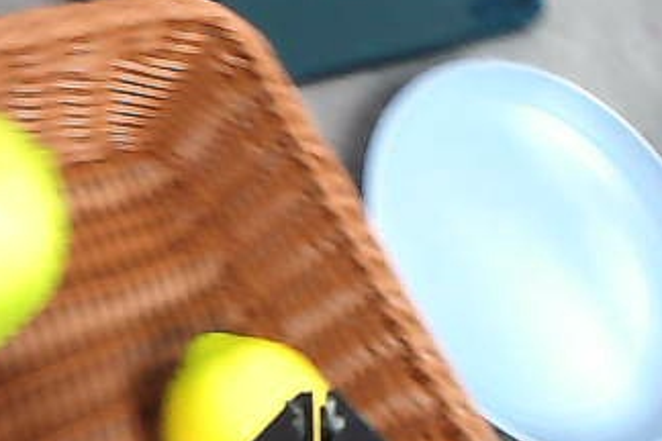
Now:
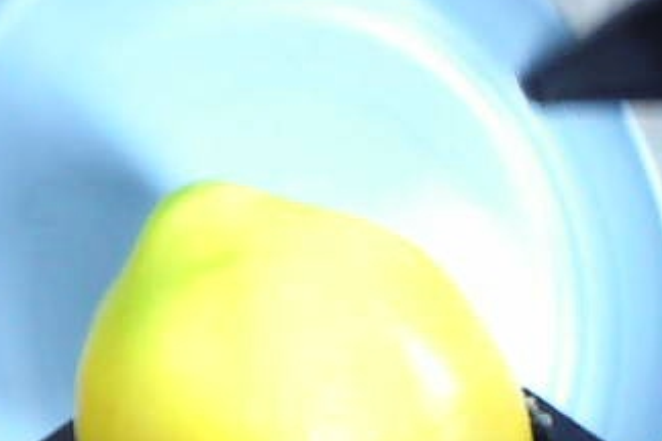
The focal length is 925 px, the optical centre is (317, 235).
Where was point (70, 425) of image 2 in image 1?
on the gripper
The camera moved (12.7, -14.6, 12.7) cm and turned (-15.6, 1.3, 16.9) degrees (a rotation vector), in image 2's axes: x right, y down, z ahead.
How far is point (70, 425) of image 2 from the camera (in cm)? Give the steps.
Same point in image 1: it moves with the camera, so can't triangulate
Depth ≈ 11.5 cm
